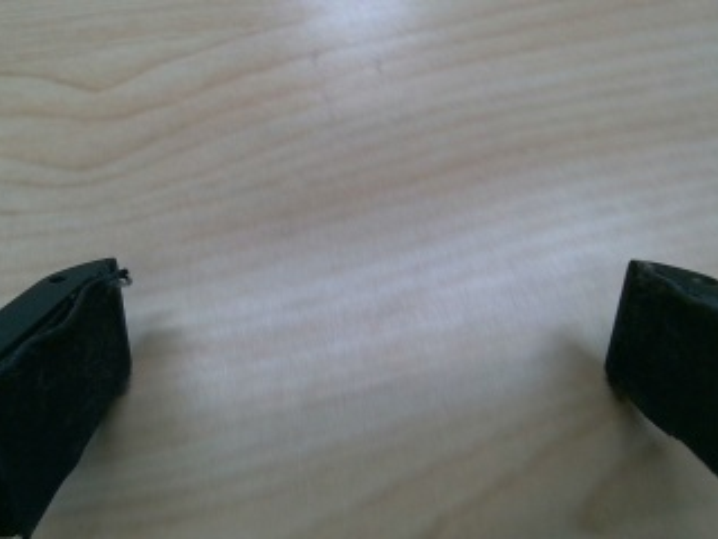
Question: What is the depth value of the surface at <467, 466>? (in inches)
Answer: 3.6 inches.

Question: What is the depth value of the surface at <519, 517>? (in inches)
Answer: 3.5 inches.

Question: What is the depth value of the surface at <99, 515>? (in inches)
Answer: 3.3 inches.

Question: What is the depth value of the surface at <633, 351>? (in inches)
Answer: 3.3 inches.

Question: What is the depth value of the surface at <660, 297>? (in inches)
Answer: 3.1 inches.

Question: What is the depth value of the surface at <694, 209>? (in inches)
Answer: 4.7 inches.

